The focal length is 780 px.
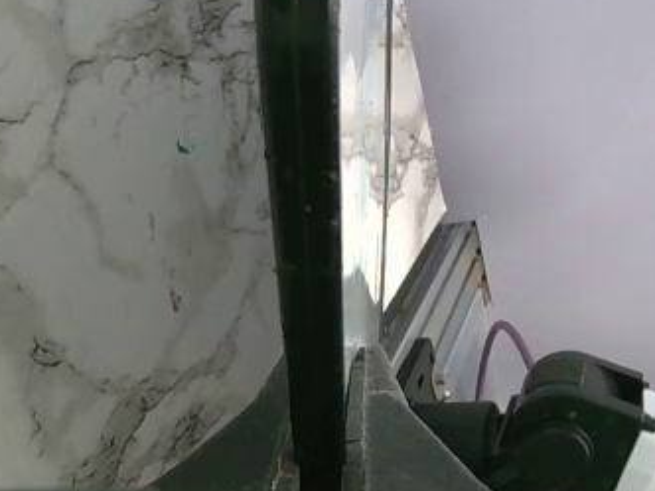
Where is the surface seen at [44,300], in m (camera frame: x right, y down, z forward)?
(-0.084, 0.016, 0.233)

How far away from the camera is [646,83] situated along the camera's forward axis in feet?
2.093

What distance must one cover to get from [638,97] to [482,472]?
37.4cm

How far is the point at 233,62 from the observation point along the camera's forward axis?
356 millimetres

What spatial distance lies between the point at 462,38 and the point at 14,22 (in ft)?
1.636

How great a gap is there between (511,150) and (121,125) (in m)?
0.486

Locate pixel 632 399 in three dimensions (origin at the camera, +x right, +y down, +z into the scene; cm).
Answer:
(17.7, 8.9, 43.6)

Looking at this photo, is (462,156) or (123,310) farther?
(462,156)

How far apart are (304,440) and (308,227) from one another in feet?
0.094

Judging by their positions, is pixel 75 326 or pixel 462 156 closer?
pixel 75 326

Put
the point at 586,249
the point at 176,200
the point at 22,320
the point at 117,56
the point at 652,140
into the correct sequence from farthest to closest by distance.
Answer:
1. the point at 586,249
2. the point at 652,140
3. the point at 176,200
4. the point at 117,56
5. the point at 22,320

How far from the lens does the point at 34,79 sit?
0.240 metres

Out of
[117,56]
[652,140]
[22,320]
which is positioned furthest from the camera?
[652,140]

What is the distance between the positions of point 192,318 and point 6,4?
128 millimetres

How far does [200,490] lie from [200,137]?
0.257 meters

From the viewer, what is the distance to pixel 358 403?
108 millimetres

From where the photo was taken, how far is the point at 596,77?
64.9 cm

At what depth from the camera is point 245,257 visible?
13.62 inches

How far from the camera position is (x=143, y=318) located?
0.275 meters

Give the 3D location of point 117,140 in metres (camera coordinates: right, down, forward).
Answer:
(-0.072, -0.036, 0.273)

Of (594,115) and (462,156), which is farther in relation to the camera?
(462,156)

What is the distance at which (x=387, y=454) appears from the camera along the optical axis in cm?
9.0

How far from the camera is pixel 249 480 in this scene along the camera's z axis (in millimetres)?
83
